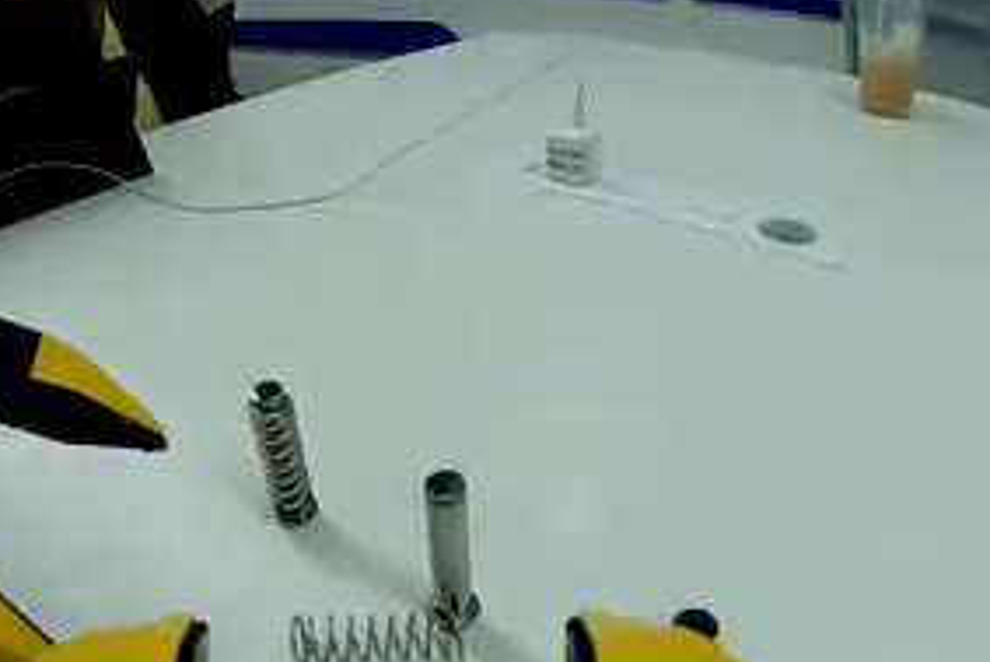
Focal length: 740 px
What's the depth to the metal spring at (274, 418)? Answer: roughly 0.240 m
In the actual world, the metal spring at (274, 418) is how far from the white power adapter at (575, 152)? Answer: roughly 0.357 m
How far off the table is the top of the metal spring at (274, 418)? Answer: roughly 0.056 m
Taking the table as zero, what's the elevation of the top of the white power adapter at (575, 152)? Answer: roughly 0.036 m
